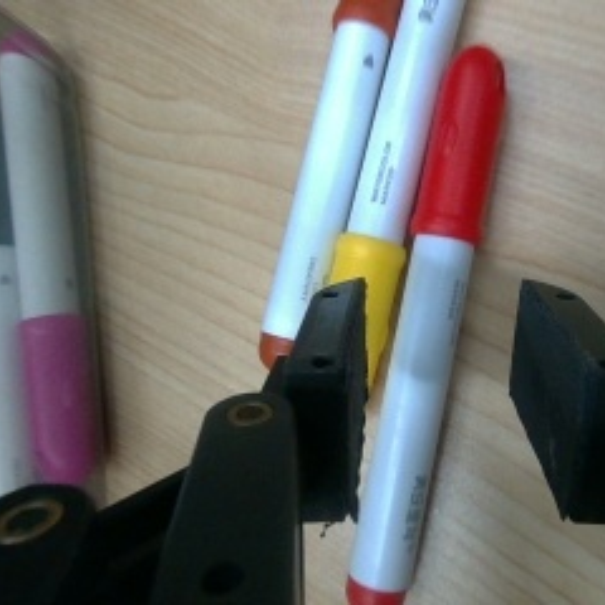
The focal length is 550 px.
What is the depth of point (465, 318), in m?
0.138
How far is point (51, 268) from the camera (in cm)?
15.6
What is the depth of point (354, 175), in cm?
13.6
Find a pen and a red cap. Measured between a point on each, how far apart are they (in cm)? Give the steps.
Pen: pixel (460, 160), depth ≈ 12.7 cm
Red cap: pixel (472, 102), depth ≈ 12.7 cm
Gap in the image plane ≈ 1.4 cm
Depth gap = 12.7 - 12.7 = 0.0 cm
Total distance = √(gap in the image plane² + depth gap²) = √(1.4² + 0.0²) = 1.4 cm
